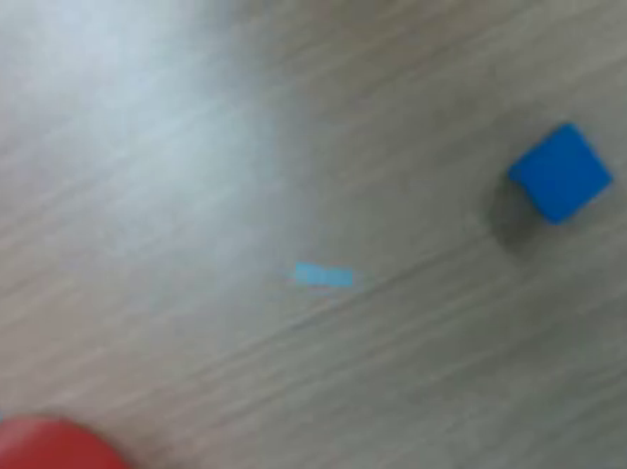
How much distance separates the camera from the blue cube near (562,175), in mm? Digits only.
297
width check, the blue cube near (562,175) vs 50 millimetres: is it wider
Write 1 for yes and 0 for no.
0
